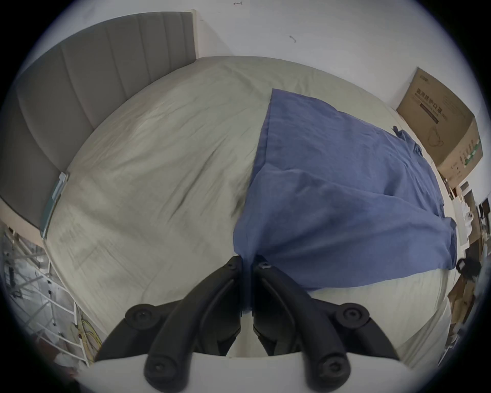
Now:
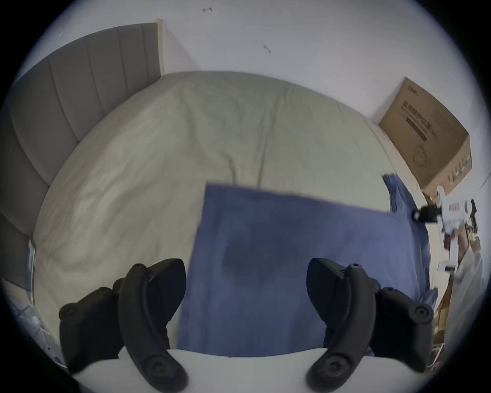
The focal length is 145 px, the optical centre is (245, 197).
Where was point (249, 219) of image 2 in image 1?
[303, 126]
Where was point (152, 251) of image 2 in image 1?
[229, 135]
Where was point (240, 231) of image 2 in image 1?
[298, 130]
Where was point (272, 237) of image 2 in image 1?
[320, 137]
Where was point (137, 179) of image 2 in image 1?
[208, 103]
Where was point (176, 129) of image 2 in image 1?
[233, 83]
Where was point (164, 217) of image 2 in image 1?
[238, 119]
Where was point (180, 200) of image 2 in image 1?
[250, 112]
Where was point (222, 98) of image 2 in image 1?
[263, 71]
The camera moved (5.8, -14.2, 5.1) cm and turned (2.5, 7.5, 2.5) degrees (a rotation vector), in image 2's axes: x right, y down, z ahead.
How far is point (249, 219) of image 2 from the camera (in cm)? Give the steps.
In image 1: (303, 126)
Lens distortion: too large to triangulate
Depth ~ 17.9 cm
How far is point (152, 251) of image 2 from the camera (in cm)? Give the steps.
In image 1: (229, 135)
Lens distortion: too large to triangulate
Depth ~ 14.1 cm
